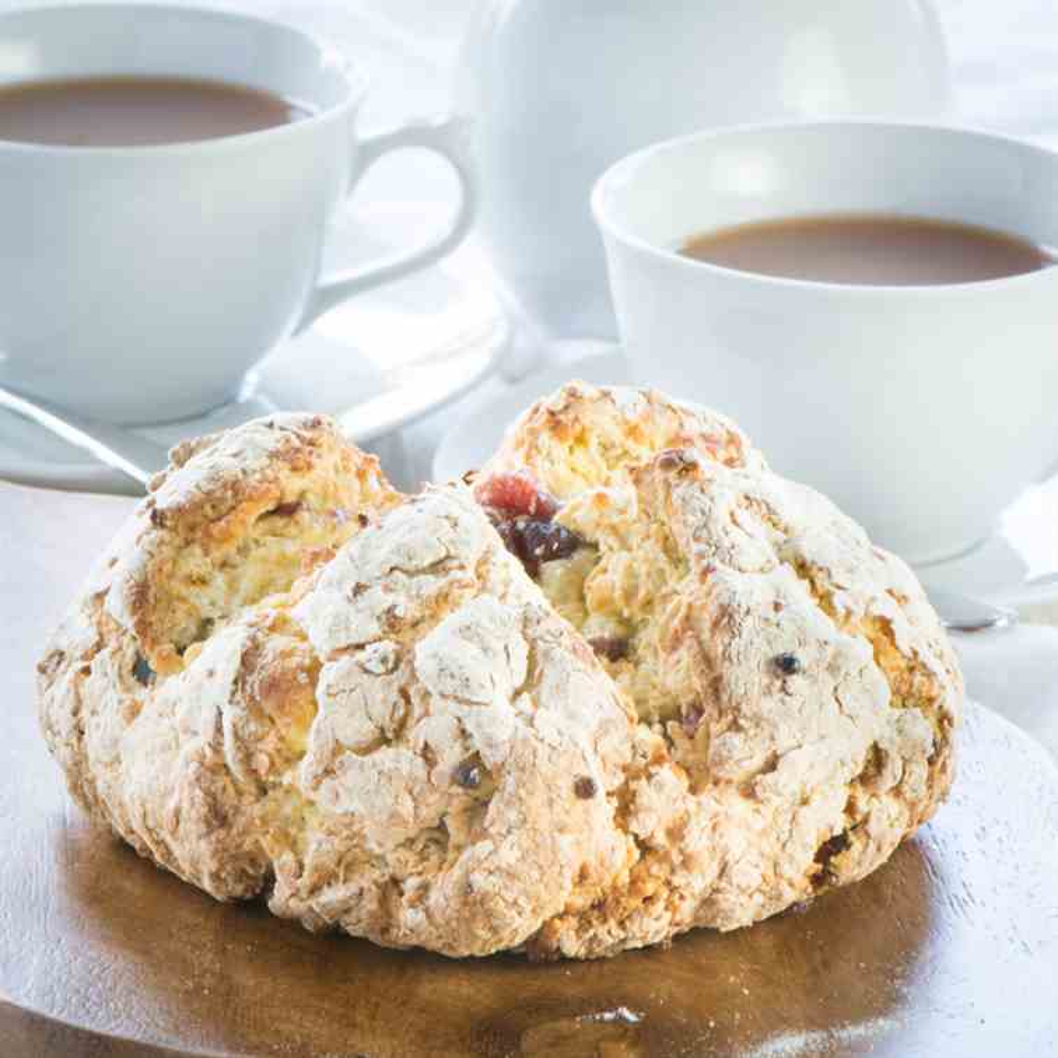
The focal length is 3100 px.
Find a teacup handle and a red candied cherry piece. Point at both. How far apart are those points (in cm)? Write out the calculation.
Teacup handle: at (428, 252), depth ≈ 72.4 cm
Red candied cherry piece: at (517, 496), depth ≈ 46.5 cm
Gap in the image plane ≈ 6.3 cm
Depth gap = 72.4 - 46.5 = 25.9 cm
Straight-line distance = √(gap in the image plane² + depth gap²) = √(6.3² + 25.9²) = 26.7 cm
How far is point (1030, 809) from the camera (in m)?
0.467
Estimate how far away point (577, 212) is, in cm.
70.6
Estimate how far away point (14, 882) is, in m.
0.439
